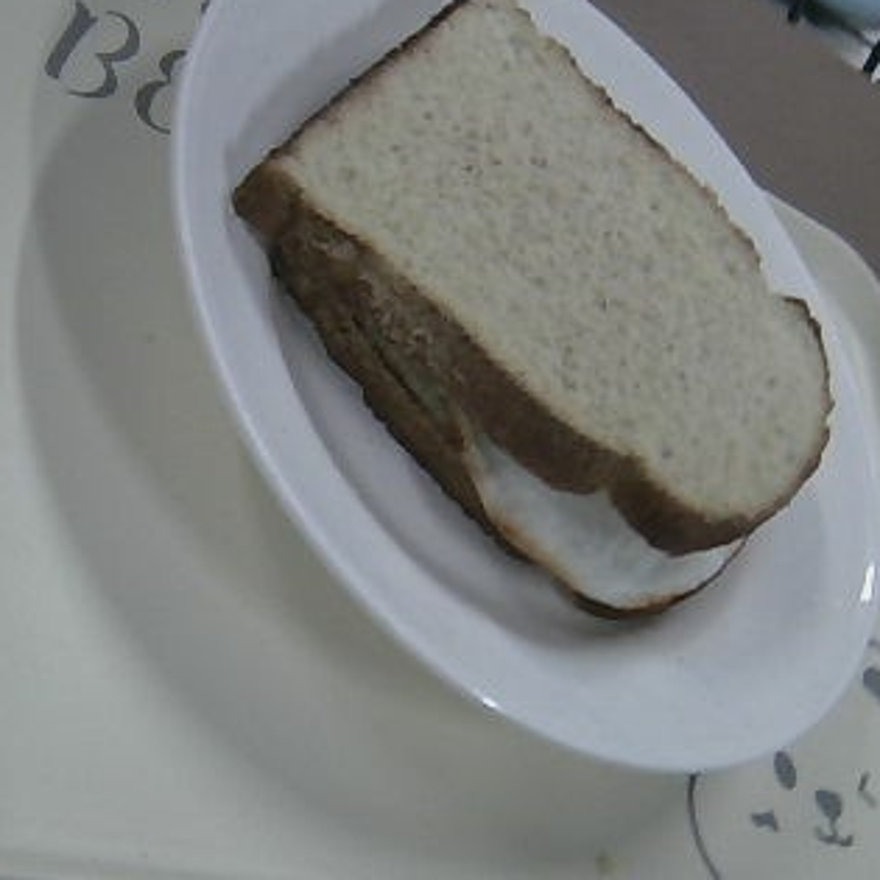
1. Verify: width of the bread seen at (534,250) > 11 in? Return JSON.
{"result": false}
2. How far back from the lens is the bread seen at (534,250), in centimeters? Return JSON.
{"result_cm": 28.3}
